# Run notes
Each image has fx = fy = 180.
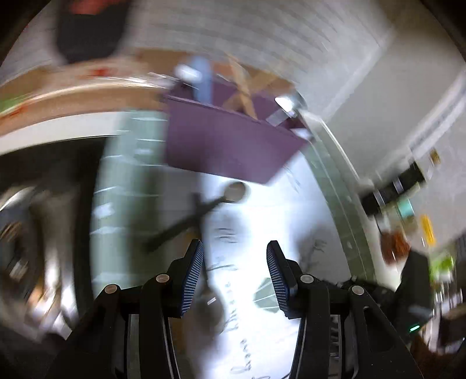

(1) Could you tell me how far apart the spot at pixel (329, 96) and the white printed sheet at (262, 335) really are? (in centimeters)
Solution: 48.6 centimetres.
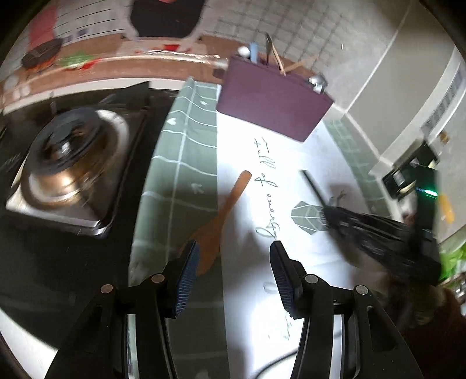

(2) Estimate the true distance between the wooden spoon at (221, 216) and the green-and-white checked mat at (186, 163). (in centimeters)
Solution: 7.1 centimetres.
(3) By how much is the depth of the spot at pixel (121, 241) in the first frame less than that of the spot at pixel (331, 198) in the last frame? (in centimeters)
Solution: 10.5 centimetres.
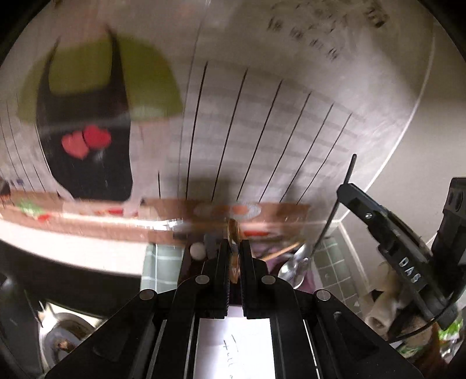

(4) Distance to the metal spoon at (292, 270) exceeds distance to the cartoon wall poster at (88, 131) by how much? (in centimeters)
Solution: 9.8 centimetres.
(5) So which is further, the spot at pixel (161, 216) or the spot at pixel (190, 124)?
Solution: The spot at pixel (161, 216).
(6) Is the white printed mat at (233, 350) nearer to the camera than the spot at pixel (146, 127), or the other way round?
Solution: The spot at pixel (146, 127).
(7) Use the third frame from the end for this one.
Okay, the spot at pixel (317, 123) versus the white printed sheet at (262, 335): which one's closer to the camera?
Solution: The white printed sheet at (262, 335).
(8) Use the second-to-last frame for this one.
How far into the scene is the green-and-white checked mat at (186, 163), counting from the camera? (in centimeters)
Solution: 19.5 centimetres.
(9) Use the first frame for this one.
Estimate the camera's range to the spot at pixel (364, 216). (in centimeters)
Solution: 37.3 centimetres.
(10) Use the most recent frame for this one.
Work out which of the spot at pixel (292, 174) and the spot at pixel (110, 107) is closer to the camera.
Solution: The spot at pixel (110, 107).
